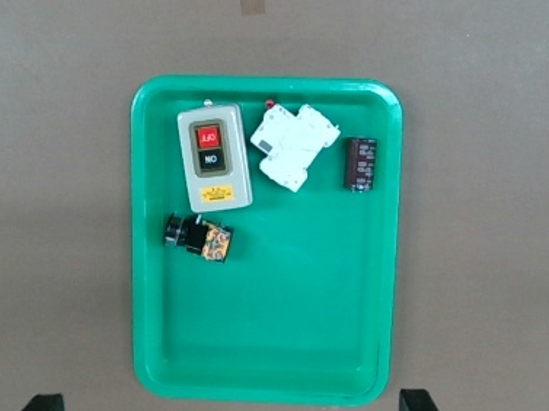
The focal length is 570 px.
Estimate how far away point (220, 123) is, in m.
0.529
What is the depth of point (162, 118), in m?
0.571
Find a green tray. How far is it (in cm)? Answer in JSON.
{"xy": [284, 324], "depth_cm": 60.3}
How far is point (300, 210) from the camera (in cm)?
58.6
